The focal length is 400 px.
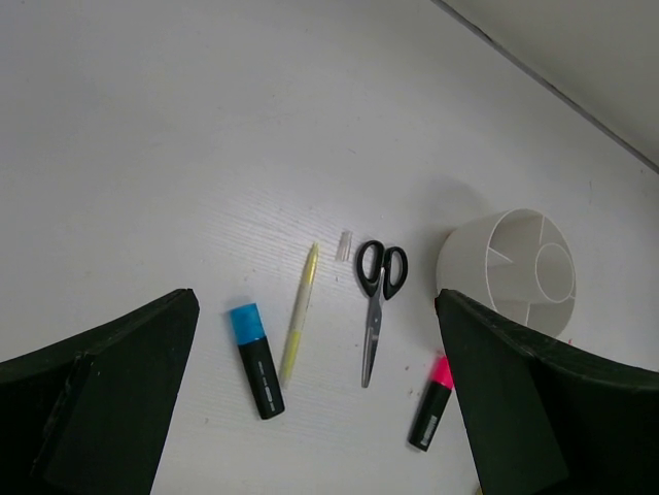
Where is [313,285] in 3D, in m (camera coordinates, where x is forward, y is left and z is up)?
(0.414, 0.019, -0.032)

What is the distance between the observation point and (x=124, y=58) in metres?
0.359

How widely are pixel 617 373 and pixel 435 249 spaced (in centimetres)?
43.0

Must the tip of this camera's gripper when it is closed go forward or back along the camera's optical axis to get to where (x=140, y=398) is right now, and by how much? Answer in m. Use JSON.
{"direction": "back", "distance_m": 0.042}

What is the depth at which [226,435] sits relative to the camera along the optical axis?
1.167 feet

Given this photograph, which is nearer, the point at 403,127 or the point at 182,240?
the point at 182,240

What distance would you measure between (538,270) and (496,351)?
38.3cm

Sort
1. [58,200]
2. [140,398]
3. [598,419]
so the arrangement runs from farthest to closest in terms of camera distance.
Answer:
[58,200] → [140,398] → [598,419]

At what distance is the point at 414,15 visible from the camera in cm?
53.4

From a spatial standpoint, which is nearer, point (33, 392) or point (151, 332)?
point (33, 392)

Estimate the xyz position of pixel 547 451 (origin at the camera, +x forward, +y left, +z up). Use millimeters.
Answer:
(76, -41, -38)

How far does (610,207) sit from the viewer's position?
68.5 centimetres

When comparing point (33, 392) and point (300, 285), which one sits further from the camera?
point (300, 285)

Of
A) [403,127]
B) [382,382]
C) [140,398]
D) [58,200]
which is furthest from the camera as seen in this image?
[403,127]

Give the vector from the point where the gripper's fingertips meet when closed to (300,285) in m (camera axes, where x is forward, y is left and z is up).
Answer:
(0.258, 0.027, -0.016)

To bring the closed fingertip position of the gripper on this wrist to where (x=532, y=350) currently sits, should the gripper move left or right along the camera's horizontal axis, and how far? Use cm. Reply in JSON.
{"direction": "right", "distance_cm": 4.9}

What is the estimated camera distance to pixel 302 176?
42.4cm

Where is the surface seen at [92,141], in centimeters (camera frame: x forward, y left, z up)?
(33.9, 20.4, 9.5)

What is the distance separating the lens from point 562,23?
0.564 metres

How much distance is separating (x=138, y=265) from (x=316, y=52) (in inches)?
11.88

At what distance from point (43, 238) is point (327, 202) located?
25.7cm

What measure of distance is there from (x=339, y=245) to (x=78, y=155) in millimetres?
252

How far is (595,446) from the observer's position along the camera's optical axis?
0.206 ft

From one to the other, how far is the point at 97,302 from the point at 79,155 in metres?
0.124

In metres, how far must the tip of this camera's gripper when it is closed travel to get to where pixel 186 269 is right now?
0.244

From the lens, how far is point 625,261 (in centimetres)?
68.4

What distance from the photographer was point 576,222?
0.634 meters
